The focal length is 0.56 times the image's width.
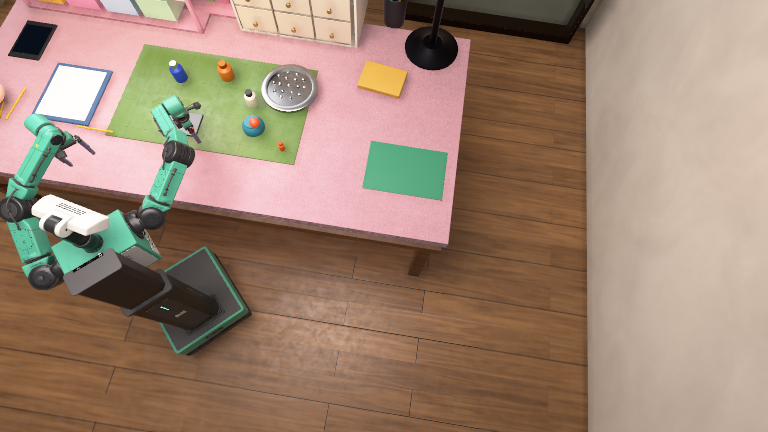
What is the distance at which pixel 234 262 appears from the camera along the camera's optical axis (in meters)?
2.650

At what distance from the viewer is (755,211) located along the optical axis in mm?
1520

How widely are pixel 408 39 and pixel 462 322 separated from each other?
1.612 meters

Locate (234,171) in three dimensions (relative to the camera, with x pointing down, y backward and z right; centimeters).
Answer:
(-20.4, -201.1, -68.7)

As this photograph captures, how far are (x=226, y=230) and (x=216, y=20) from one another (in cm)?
119.7

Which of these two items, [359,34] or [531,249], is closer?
[359,34]

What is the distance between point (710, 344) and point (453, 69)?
5.336 ft

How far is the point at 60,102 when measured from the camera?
2.084 m

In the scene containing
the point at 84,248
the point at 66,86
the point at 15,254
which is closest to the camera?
the point at 84,248

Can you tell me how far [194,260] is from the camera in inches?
94.50

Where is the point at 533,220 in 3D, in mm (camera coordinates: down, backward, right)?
(29, -2816, 962)

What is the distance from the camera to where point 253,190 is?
198.2cm

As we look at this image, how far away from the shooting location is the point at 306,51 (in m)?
2.261

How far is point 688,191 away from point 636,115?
70.1cm

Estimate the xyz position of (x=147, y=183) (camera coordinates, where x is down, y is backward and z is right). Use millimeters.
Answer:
(-147, -1975, -1067)

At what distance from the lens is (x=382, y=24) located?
3.327m

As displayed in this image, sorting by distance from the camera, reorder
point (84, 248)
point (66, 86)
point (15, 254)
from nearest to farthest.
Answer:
point (84, 248) → point (66, 86) → point (15, 254)

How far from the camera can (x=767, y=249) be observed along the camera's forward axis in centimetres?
144.7

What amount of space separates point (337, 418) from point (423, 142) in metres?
1.540

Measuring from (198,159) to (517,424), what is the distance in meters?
2.151

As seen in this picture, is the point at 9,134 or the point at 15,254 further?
the point at 15,254

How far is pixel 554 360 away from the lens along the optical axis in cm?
251.9

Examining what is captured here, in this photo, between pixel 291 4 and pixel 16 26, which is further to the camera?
pixel 16 26
